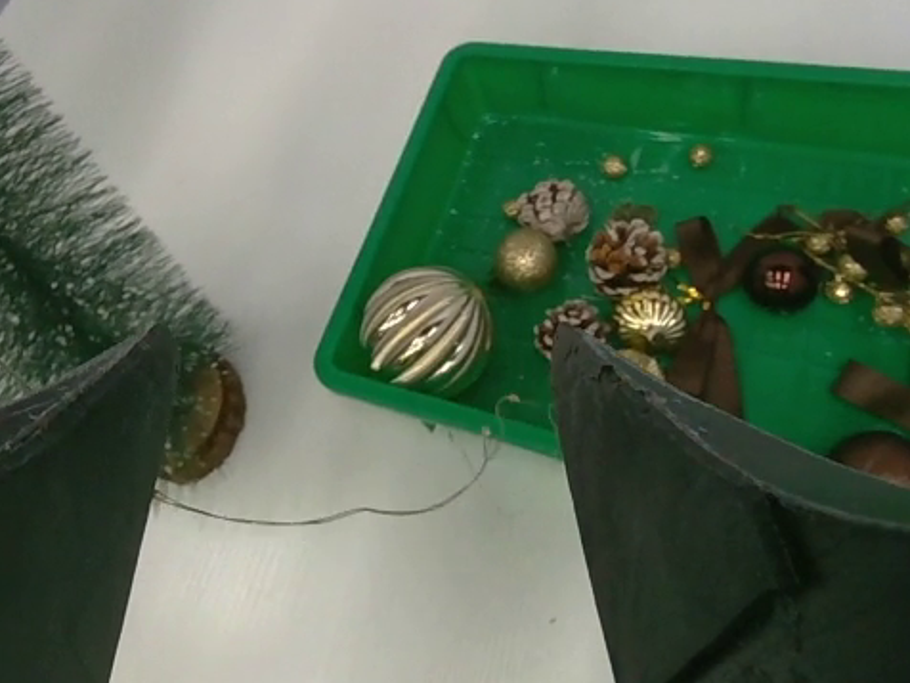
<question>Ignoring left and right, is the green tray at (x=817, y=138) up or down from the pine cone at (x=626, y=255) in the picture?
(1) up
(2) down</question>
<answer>(1) up</answer>
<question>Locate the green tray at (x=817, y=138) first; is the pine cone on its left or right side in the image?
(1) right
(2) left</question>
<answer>(2) left</answer>
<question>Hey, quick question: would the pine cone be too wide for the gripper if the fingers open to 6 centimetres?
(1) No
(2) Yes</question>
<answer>(1) No</answer>
